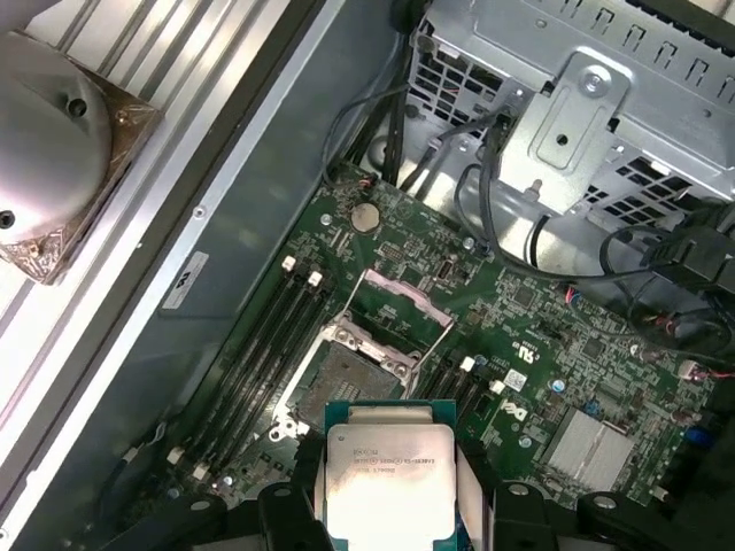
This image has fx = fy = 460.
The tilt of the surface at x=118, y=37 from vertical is 90 degrees.
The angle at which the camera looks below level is 84 degrees.
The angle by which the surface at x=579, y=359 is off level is 2 degrees.
